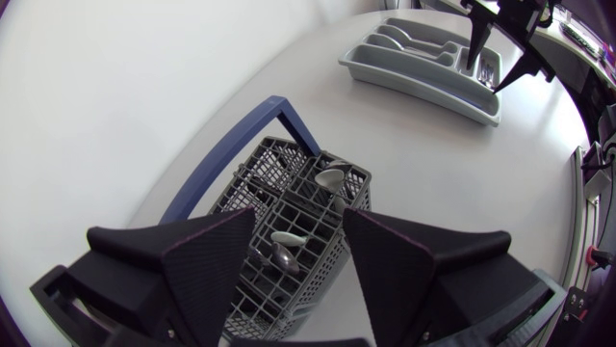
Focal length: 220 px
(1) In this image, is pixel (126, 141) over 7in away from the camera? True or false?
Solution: true
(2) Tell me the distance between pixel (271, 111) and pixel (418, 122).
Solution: around 30.4cm
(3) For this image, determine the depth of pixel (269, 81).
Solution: around 59.1cm
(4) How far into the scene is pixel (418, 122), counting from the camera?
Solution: around 35.2cm
